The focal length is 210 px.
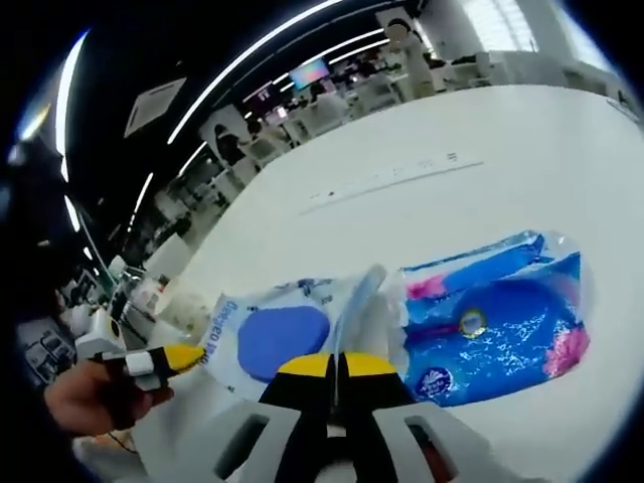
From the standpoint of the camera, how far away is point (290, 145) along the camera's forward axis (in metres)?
2.701

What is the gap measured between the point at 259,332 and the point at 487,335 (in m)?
0.181

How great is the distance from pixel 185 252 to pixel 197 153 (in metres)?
3.705

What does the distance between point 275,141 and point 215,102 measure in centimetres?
280.9

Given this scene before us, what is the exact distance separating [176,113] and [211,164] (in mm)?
1595

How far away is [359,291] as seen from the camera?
14.8 cm

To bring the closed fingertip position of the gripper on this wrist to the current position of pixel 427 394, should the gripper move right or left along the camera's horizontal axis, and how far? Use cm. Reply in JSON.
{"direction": "right", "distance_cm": 4.6}

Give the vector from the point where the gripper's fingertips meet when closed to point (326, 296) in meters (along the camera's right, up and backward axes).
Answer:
(-0.016, 0.018, -0.046)

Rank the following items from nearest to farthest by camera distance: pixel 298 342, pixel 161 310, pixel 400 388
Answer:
pixel 400 388 → pixel 298 342 → pixel 161 310

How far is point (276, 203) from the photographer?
458 millimetres

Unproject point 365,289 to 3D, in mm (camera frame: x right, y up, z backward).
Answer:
(25, -28, -153)

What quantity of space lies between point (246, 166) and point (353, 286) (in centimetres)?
341.3

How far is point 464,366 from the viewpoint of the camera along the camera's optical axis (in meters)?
0.095

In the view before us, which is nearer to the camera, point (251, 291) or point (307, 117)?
point (251, 291)

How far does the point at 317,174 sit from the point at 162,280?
179.4cm

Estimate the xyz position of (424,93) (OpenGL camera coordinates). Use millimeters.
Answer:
(1231, 2116, -2074)

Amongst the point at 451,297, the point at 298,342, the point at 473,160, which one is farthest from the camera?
the point at 473,160

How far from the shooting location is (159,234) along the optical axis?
3728 mm

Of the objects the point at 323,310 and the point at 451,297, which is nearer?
the point at 451,297

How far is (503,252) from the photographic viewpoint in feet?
0.402

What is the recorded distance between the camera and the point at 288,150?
2641 millimetres

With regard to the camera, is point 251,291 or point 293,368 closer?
point 293,368

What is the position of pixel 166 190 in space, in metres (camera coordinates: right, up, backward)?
(-3.951, 1.440, -3.801)

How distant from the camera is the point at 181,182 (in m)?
3.968

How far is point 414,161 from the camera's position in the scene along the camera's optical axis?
0.293m

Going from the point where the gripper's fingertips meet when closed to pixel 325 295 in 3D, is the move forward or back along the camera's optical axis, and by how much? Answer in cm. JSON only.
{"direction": "forward", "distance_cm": 4.7}

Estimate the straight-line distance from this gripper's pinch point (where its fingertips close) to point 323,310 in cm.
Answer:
4.1
